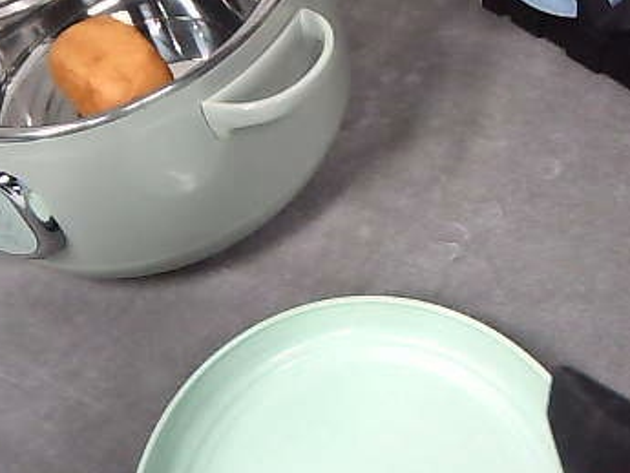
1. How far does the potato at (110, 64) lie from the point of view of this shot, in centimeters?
Around 43.7 cm.
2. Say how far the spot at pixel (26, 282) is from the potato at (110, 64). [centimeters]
Around 14.5 cm, point to point.
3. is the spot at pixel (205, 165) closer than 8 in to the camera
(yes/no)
no
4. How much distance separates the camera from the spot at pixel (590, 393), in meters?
It's roughly 0.114 m from the lens.
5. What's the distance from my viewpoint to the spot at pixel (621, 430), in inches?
Around 4.1 in.
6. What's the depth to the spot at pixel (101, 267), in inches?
The camera is 16.9 in from the spot at pixel (101, 267).
